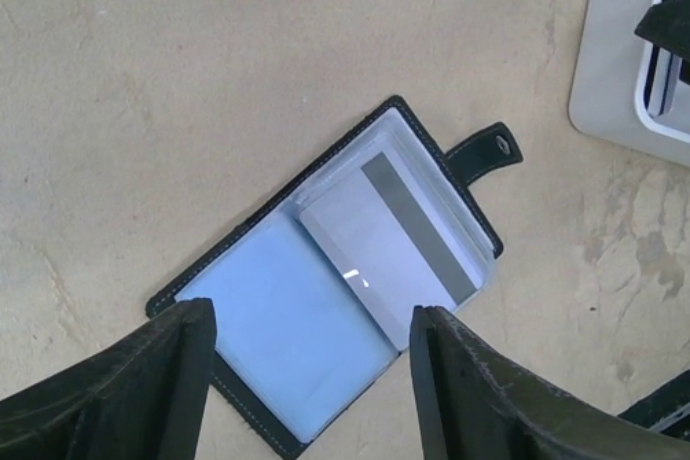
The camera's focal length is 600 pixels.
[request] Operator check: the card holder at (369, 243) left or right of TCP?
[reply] right
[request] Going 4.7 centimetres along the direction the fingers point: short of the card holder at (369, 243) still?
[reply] yes
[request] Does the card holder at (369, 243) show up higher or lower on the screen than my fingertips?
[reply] higher
